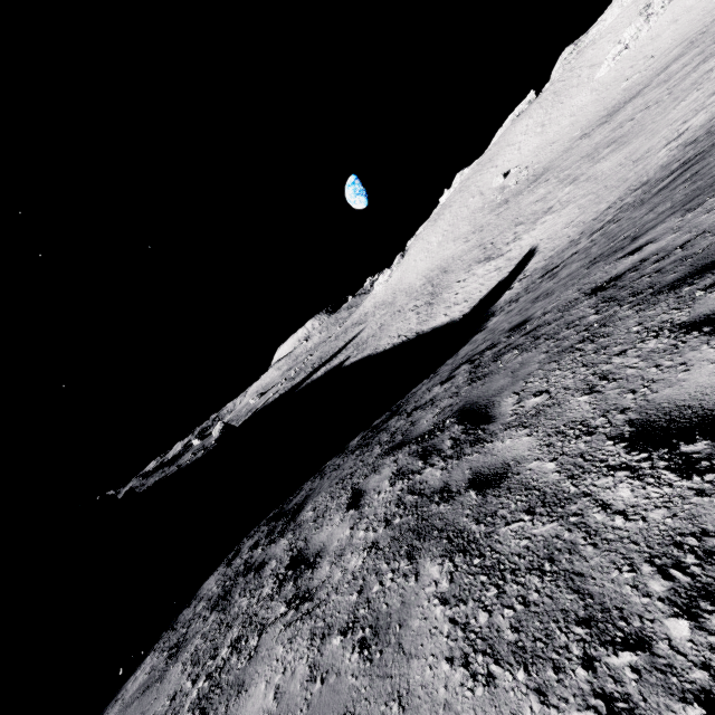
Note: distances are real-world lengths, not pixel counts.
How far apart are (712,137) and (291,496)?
1741 cm

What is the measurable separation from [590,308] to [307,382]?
225 ft

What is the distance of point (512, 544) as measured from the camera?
7.14ft

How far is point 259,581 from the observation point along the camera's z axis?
191 inches

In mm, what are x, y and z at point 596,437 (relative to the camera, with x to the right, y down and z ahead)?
(1620, 542, 2428)

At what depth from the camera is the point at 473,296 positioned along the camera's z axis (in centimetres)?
3478

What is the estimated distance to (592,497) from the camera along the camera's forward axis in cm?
205

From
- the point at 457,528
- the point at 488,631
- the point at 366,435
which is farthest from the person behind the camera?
the point at 366,435

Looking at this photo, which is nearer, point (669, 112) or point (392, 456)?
point (392, 456)

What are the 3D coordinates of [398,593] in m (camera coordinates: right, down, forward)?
(0.29, 1.66, 2.51)

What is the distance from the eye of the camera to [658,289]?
355 cm

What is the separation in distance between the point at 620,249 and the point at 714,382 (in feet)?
19.4

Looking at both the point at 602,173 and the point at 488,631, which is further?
the point at 602,173

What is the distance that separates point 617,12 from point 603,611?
90.9m

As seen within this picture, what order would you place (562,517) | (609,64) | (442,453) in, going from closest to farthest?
(562,517) → (442,453) → (609,64)

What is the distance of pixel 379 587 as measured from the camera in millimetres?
2725

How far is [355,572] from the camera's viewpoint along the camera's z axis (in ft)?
10.3

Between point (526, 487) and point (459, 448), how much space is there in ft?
4.26

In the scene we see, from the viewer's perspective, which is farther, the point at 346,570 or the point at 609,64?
the point at 609,64

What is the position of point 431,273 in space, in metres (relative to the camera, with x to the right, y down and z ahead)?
(13.04, -14.81, 62.75)

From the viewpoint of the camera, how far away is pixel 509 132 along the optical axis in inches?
2729

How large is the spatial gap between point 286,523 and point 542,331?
5526 mm

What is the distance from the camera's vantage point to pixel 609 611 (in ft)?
4.91
